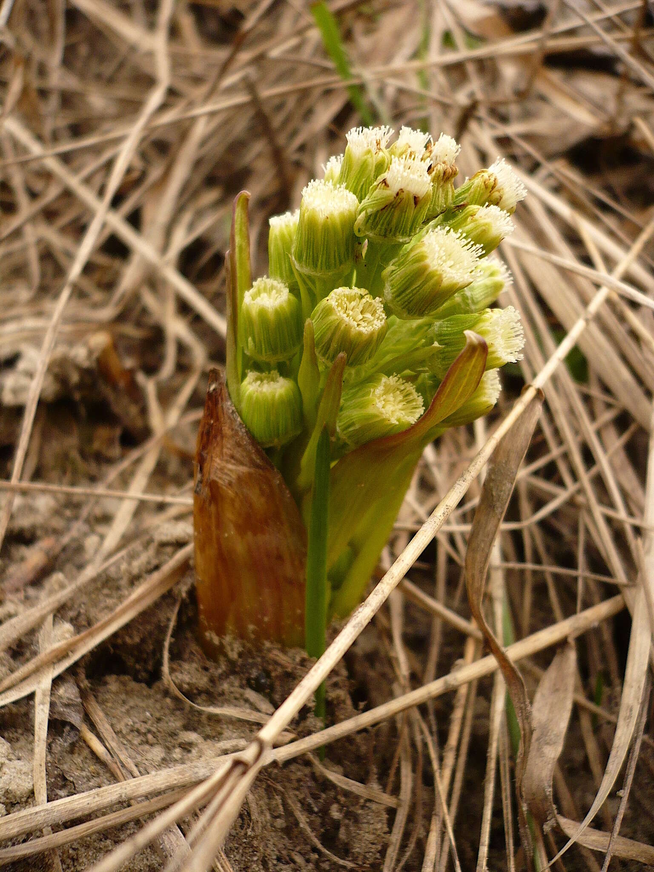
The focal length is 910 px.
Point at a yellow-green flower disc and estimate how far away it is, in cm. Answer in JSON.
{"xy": [377, 409], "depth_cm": 12.8}
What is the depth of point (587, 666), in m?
0.171
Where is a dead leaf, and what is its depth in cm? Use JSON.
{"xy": [480, 566], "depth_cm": 14.3}
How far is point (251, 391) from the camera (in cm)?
13.4
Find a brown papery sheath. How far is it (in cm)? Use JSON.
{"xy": [245, 534], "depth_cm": 14.0}
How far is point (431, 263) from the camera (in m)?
0.124
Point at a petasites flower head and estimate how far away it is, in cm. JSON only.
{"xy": [429, 272], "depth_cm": 12.4}
